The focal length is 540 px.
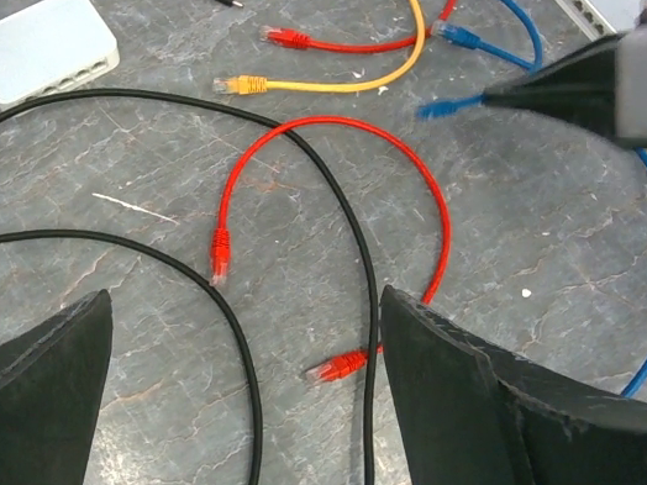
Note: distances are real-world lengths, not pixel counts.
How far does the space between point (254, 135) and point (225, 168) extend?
0.04 metres

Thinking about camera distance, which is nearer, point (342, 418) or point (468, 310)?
point (342, 418)

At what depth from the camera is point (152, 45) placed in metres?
0.43

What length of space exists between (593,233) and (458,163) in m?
0.12

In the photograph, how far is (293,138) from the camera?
1.412 ft

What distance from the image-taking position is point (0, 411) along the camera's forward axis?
0.249 ft

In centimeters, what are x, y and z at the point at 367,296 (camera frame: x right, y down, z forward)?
(3.1, 4.1, 41.1)

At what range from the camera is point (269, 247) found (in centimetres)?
40.5

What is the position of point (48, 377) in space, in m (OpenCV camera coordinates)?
(-0.052, 0.025, 0.095)

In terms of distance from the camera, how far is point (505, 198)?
18.15 inches

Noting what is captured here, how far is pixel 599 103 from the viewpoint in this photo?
0.29 metres

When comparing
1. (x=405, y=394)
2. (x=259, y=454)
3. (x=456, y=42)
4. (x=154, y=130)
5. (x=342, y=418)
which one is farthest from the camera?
(x=456, y=42)

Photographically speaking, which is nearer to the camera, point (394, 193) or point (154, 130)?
point (154, 130)

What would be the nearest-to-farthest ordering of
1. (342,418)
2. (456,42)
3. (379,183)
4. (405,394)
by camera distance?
(405,394)
(342,418)
(379,183)
(456,42)

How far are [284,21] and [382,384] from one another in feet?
1.03

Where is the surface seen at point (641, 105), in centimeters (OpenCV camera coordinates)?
(12.2, -5.3, 22.3)

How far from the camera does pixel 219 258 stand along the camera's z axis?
15.06 inches

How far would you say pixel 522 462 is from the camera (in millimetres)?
76

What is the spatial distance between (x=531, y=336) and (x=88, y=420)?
378mm

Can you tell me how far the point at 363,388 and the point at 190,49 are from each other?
30.5 cm

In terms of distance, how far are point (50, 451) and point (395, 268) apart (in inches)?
13.56

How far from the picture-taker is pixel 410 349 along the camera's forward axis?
0.412ft

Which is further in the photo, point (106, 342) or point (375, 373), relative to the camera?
point (375, 373)
